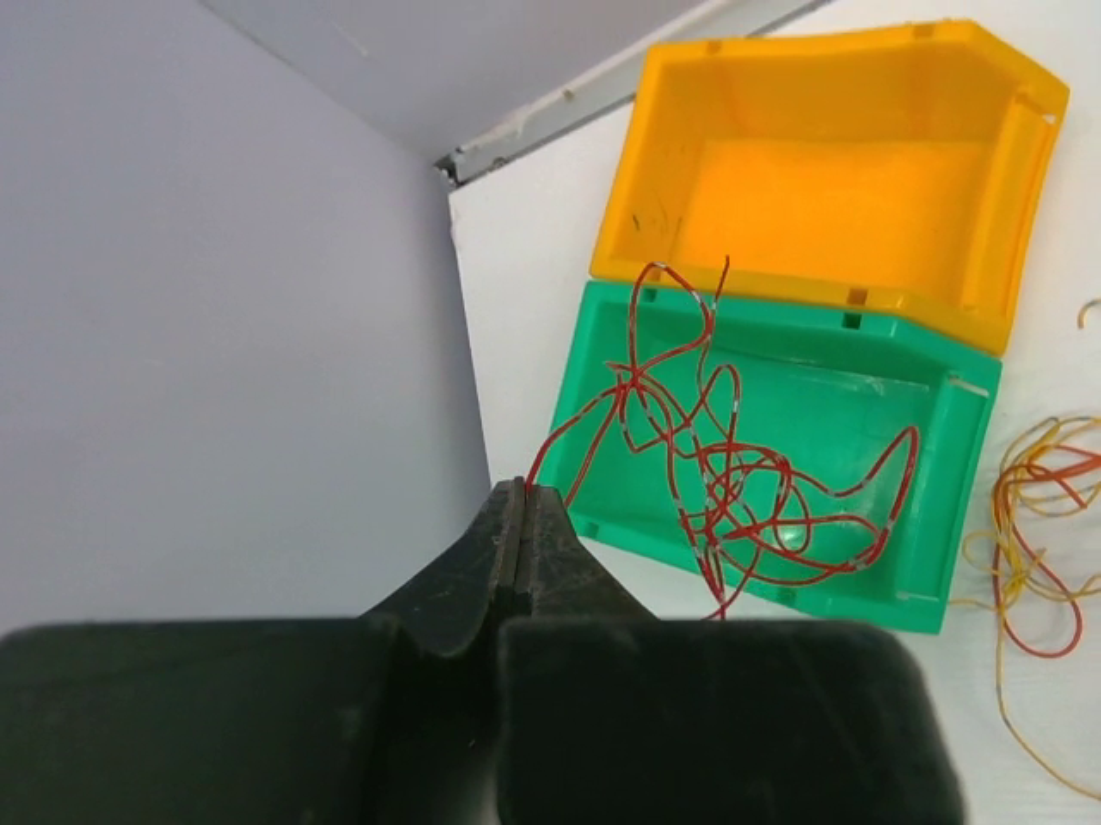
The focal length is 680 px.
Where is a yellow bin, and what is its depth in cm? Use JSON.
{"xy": [862, 171], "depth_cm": 34.4}
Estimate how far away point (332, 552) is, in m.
0.339
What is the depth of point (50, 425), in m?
0.243
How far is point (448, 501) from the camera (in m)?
0.428
